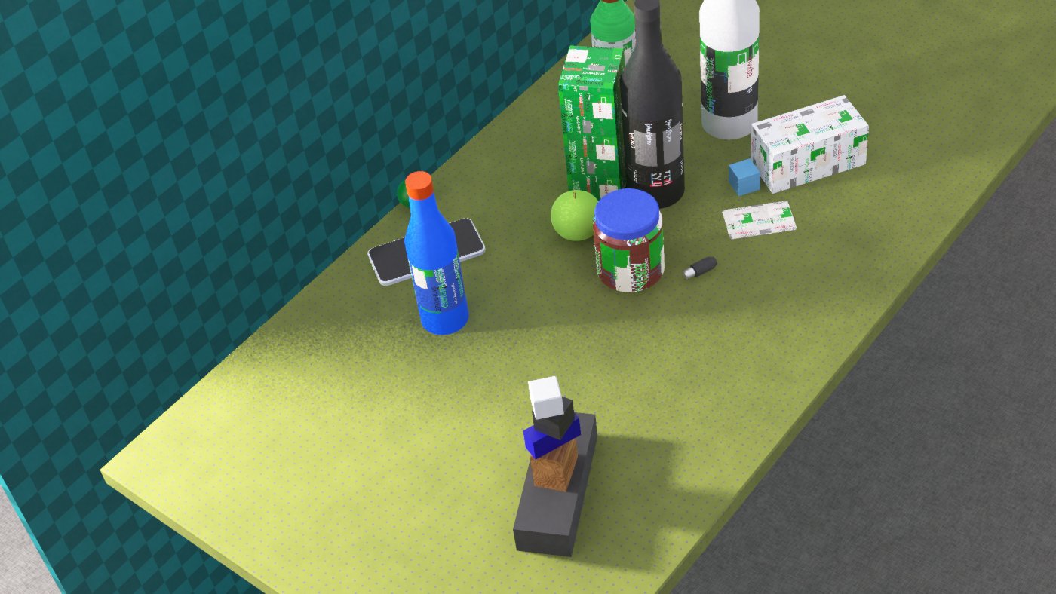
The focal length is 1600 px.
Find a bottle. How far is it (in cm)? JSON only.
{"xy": [434, 261], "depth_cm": 186.6}
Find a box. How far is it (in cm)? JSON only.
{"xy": [593, 119], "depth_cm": 198.8}
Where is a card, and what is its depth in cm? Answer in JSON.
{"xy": [759, 219], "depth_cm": 204.4}
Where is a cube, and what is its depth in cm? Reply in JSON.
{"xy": [546, 397], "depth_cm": 163.7}
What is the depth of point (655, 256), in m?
1.946
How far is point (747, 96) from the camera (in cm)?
210.8
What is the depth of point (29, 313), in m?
2.076
